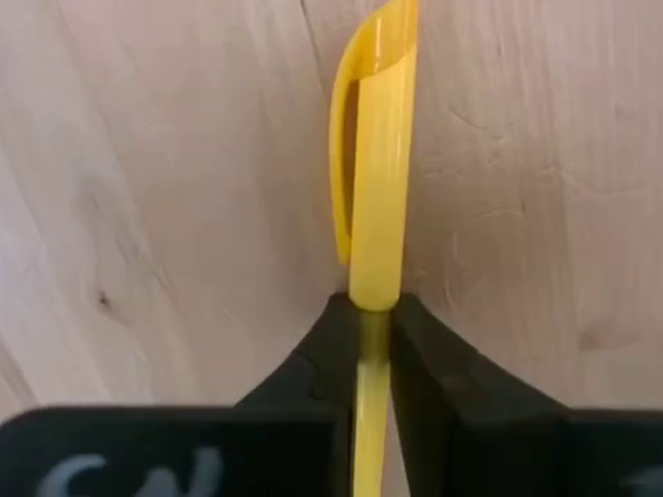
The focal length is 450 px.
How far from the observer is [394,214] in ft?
0.293

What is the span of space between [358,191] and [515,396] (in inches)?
1.84

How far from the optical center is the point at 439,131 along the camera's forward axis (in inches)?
3.53

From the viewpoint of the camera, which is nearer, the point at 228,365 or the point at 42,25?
the point at 42,25

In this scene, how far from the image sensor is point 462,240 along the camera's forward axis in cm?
9.7

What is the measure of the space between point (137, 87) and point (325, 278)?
0.054m

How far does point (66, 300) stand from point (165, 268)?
0.024 metres

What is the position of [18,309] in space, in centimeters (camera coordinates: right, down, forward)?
(-7.0, 1.4, 10.1)

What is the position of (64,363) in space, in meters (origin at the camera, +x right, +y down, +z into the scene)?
(-0.063, 0.027, 0.105)

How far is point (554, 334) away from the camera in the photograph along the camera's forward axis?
10.4 centimetres

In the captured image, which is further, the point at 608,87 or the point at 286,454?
the point at 608,87

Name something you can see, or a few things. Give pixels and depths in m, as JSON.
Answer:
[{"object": "slim yellow marker", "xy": [373, 164], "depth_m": 0.087}]

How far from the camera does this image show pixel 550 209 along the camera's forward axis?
0.095 m

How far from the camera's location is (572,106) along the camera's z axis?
0.088m

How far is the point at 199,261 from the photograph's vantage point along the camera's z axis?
9.8cm

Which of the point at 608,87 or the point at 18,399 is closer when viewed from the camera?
the point at 608,87

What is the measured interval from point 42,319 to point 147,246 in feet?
0.102

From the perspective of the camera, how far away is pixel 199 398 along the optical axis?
10.8 centimetres
